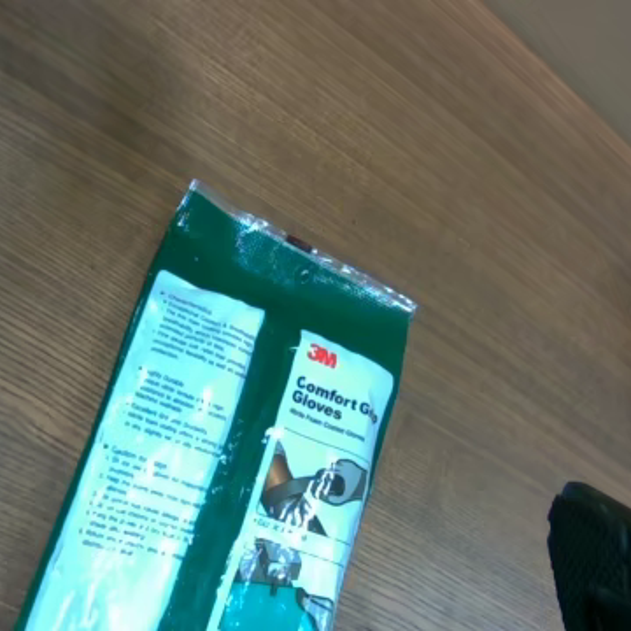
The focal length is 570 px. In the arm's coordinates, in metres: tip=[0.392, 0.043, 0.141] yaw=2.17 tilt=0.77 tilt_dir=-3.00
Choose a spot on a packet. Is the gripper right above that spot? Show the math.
Packet: pixel (202, 535)
Where the gripper would land: (113, 474)
Offset right in the picture ≈ 0.036 m
Offset up in the picture ≈ -0.023 m
Picture right, in the arm's axes = (cos(yaw), sin(yaw)) = (cos(2.17), sin(2.17)) = (-0.564, 0.826)
Picture up, in the arm's axes = (-sin(yaw), cos(yaw)) = (-0.826, -0.564)
Move = offset right × picture right + offset up × picture up = 0.036 × (-0.564, 0.826) + (-0.023) × (-0.826, -0.564) = (-0.001, 0.043) m
New position = tip + move = (0.392, 0.043) + (-0.001, 0.043) = (0.391, 0.086) m
Distance to move = √((-0.001)² + 0.043²) = 0.043 m
Lined up (within 0.02 m)? 0.043 ≥ 0.02, so no
